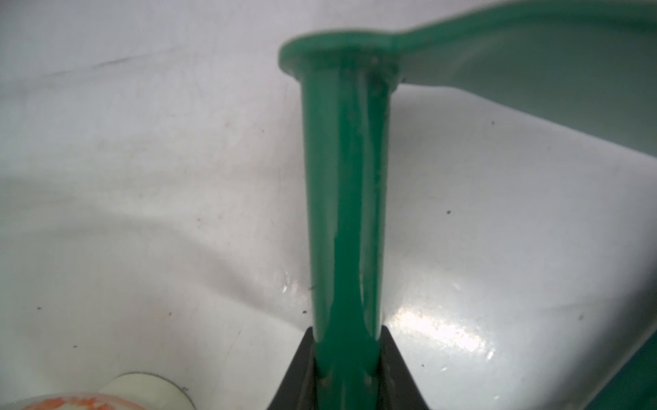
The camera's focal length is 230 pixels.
Prompt: Depth of point (563, 193) from the viewer? (in cm) Don't use digits.
Response: eight centimetres

Prompt: What's the z-distance of point (284, 243) from the camera? (in cm) Don't use digits.
Response: nine centimetres

Prompt: the depth at point (156, 275)? (in cm) Don't use digits.
Response: ten centimetres

Prompt: the depth at point (263, 82)? (in cm) Don't use digits.
Response: seven centimetres

